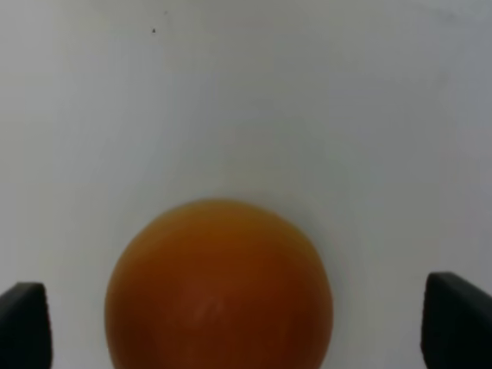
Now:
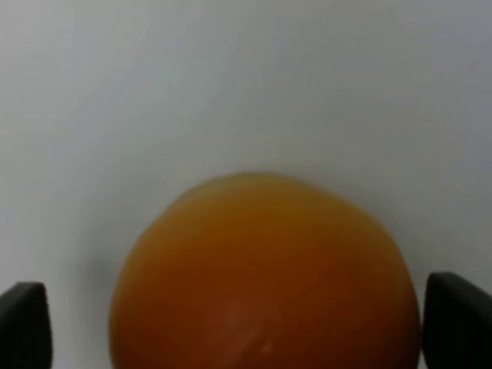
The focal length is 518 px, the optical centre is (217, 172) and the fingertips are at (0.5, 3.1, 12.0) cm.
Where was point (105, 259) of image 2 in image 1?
[99, 266]
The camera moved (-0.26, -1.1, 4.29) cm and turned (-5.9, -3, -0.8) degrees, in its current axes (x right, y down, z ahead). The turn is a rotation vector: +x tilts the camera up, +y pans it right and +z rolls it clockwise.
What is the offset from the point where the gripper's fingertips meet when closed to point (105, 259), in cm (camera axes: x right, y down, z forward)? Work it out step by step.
Match in image 1: (99, 266)
Lens distortion: small
With the camera's turn undone = (99, 266) rotated by (5.9, 3, 0.8) degrees = (128, 210)
Shift in y = 210 - 259 = -49 px
Pixels from centre = 210 - 172 = 38 px
Depth = (focal length × move down - pixels from centre × move ahead) / shift = (518 × (-1.1) - 38 × 4.29) / (-49) = (-569.8 - 163.02) / (-49) = -732.82 / (-49) = 15.0 cm
Right of the camera = (x - centre x) × depth / focal length = (105 - 217) × 15.0 / 518 = -3.2 cm
Down from the camera = (y - centre y) × depth / focal length = (259 - 172) × 15.0 / 518 = 2.5 cm
From the fingertips = (right, down, depth) - fingertips = (-3.2, 2.5, 15.0) - (0.5, 3.1, 12.0) = (-3.7, -0.6, 3.0) cm
Between the fingers? no
